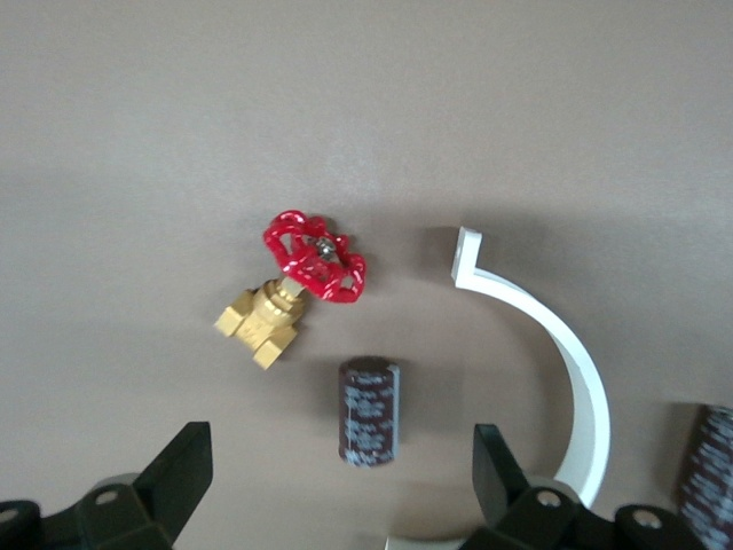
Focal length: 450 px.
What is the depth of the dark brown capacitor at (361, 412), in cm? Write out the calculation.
Actual size ≈ 2.8 cm
Edges: (339, 412), (399, 412)
Size in pixels = 399 − 339 = 60 px
Distance from the camera = focal length × actual size / size in pixels = 450 × 2.8 / 60 = 21.0 cm
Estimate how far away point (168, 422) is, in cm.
24.5
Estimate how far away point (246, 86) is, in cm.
21.6
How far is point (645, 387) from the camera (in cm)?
22.5
